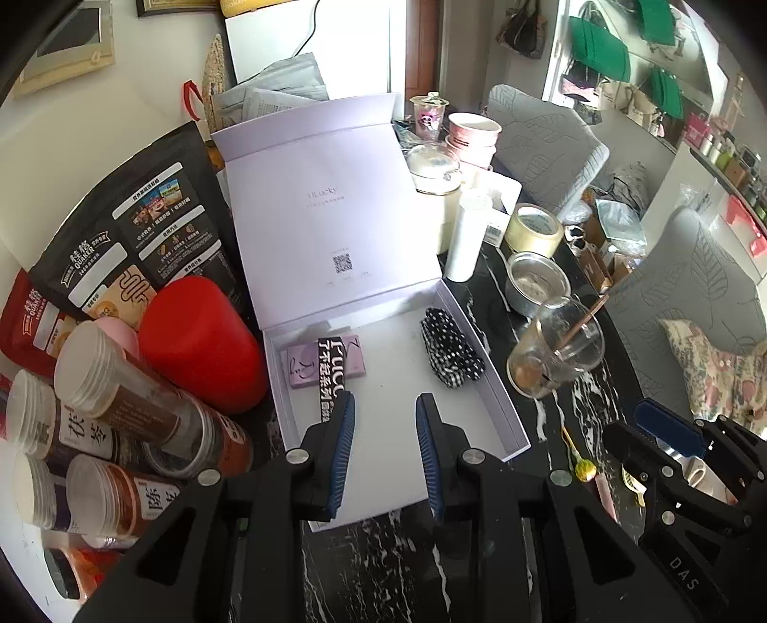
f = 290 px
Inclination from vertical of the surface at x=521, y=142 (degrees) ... 19
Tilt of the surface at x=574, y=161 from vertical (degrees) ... 15
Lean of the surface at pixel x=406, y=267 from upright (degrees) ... 52
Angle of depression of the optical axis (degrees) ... 56
